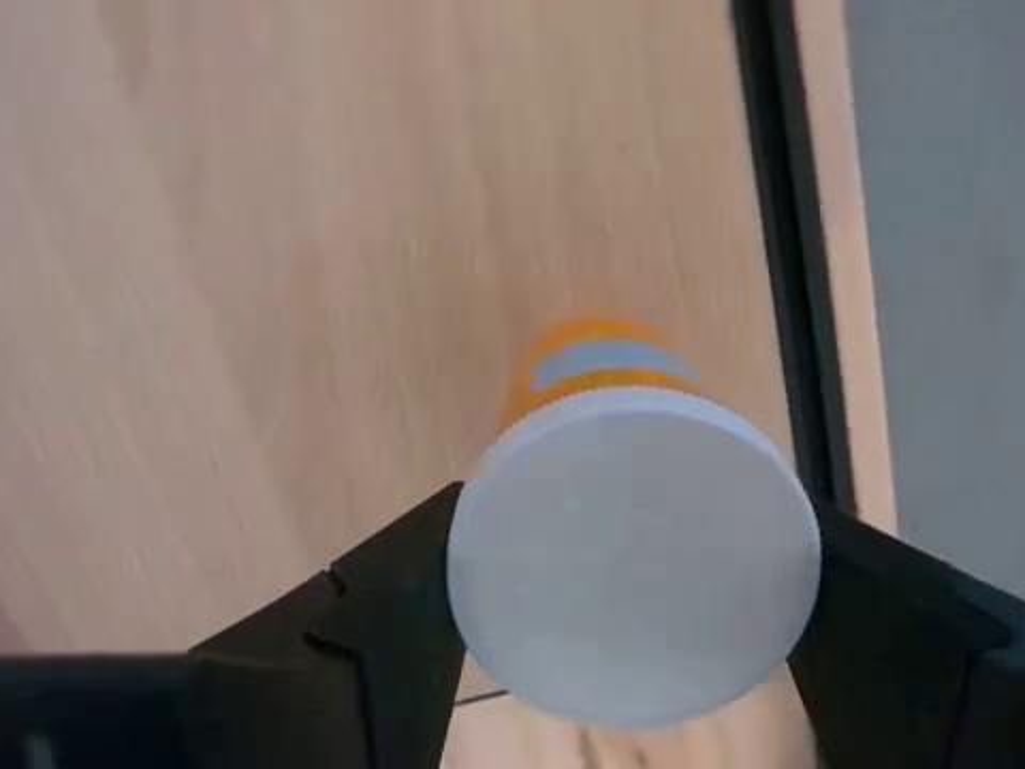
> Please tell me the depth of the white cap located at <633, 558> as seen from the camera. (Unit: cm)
approximately 8.3cm
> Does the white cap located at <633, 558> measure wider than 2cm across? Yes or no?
yes
